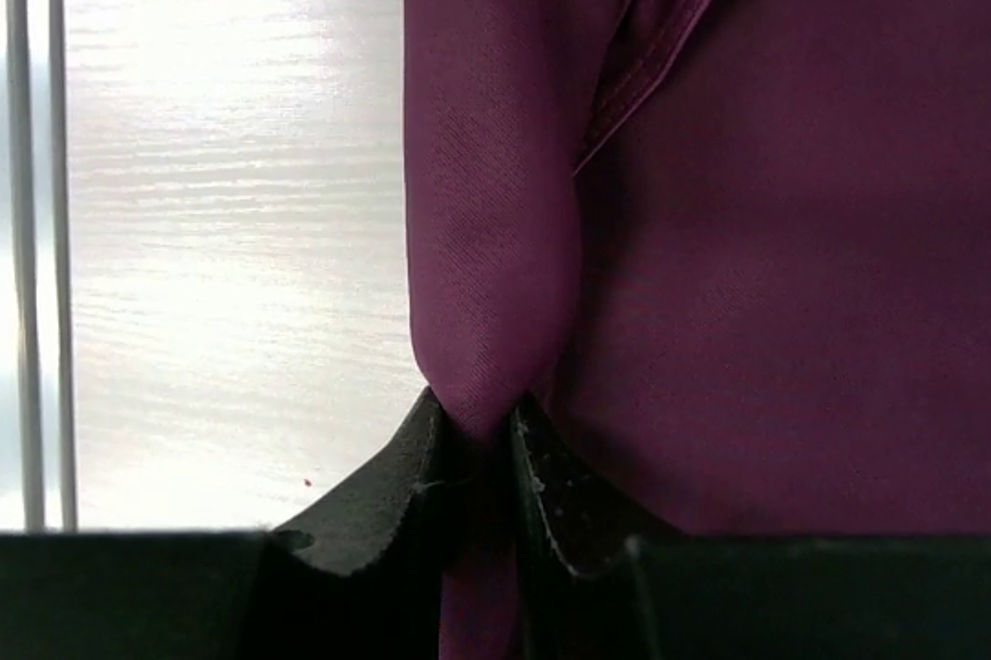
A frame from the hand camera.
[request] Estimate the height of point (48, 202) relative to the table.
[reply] Its height is 0.0 inches.
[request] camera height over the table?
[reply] It's 5.5 inches up.
